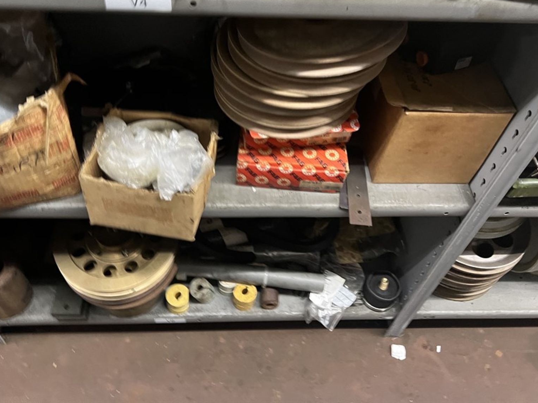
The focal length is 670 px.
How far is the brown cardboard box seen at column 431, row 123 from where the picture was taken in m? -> 1.2 m
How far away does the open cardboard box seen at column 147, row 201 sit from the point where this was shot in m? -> 1.2 m
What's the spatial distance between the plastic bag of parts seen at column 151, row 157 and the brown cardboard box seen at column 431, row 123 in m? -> 0.5 m
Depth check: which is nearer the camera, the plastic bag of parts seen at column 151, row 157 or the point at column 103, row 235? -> The plastic bag of parts seen at column 151, row 157
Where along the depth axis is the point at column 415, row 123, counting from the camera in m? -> 1.2 m
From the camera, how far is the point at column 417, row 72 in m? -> 1.3 m
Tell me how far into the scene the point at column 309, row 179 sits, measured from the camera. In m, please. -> 1.3 m
